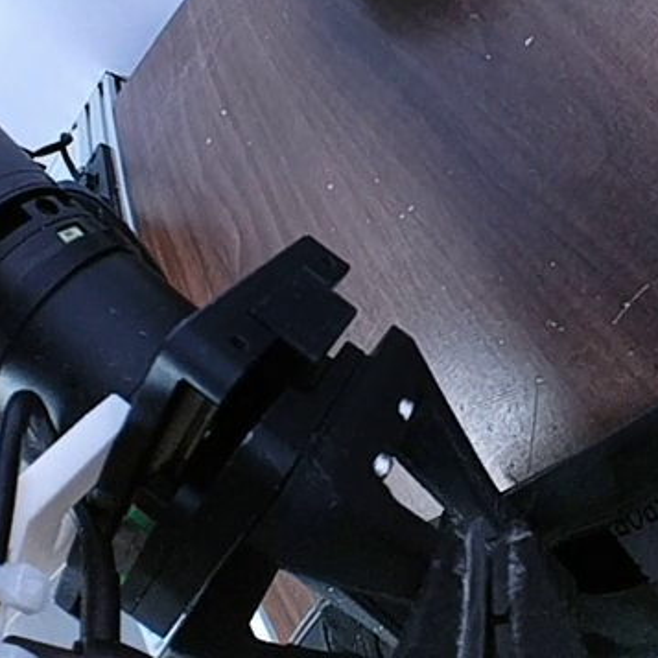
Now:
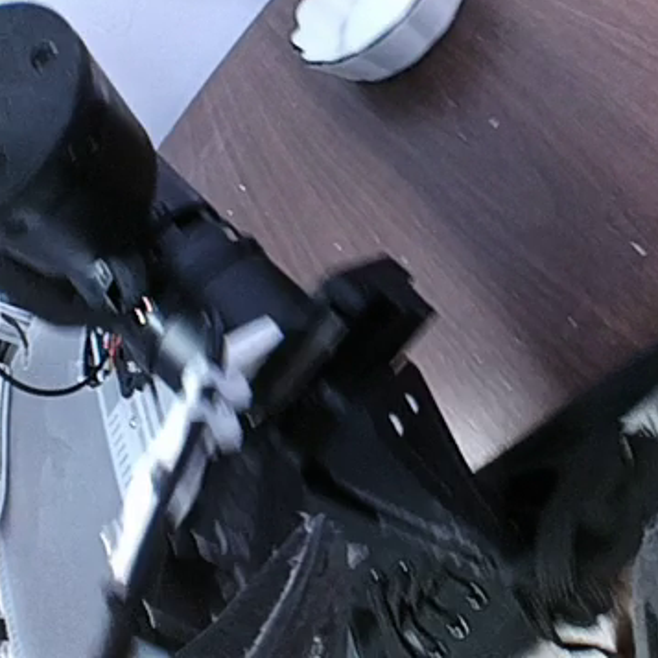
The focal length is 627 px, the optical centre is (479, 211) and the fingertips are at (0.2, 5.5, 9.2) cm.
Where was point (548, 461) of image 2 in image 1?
[594, 524]
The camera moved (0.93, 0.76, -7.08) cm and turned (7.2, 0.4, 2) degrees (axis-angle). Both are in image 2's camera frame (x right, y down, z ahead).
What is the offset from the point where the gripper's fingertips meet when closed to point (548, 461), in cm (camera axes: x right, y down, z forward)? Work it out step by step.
In image 1: (594, 524)
Lens distortion: large, but it has little effect on this depth
Corrected for the turn = (594, 524) rotated by (-7.2, -0.4, -2) degrees = (611, 624)
Disparity in y = 624 − 461 = 163 px
Pixels from centre = 624 − 211 = 413 px
Depth = (focal length × move down − pixels from centre × move ahead) ÷ disparity = (627 × 0.76 − 413 × (-7.08)) ÷ 163 = (476.52 − (-2924.04)) ÷ 163 = 3400.56 ÷ 163 = 20.9 cm
Right of the camera ≈ 2.4 cm
Down from the camera ≈ 8.9 cm
Offset = (right, down, depth) − fingertips = (2.4, 8.9, 20.9) − (0.2, 5.5, 9.2) = (2.2, 3.4, 11.7) cm
Between the fingers? no
